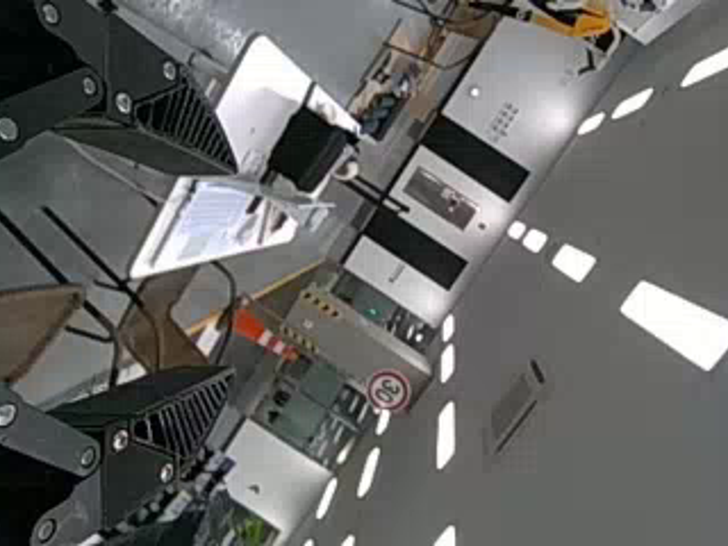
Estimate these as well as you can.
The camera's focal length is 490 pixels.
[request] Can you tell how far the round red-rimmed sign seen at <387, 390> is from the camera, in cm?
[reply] 499.7 cm
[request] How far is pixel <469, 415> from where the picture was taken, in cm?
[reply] 525.6 cm
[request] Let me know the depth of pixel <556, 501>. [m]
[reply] 2.827 m
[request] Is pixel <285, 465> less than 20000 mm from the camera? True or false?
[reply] true
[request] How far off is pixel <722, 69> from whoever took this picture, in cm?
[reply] 436.5 cm
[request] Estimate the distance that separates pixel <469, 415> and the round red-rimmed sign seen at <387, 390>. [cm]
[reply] 99.9 cm
